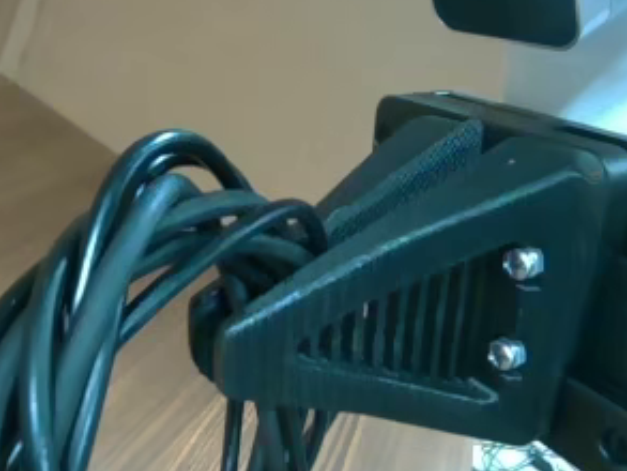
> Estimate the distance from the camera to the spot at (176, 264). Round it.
11 centimetres
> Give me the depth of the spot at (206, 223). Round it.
11 centimetres
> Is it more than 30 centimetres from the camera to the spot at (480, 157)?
no
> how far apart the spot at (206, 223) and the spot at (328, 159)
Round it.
75 centimetres
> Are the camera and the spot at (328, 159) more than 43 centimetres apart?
yes
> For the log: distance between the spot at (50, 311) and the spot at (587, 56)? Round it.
13 centimetres
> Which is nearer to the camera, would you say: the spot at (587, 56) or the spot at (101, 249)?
the spot at (101, 249)
